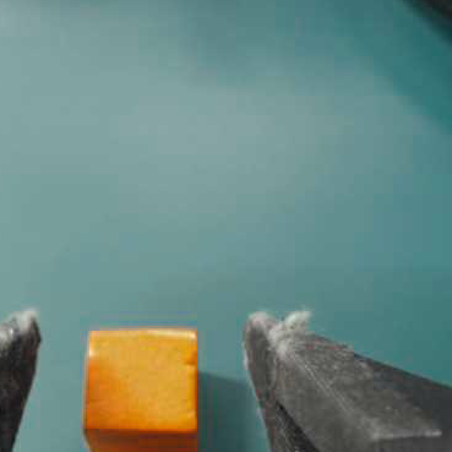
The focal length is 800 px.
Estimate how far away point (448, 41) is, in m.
0.24
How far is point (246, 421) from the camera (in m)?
0.19
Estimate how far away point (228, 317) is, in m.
0.20
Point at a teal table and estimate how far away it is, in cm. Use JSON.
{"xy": [158, 146], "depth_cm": 22.7}
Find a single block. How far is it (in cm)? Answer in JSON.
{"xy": [140, 396], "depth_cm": 15.9}
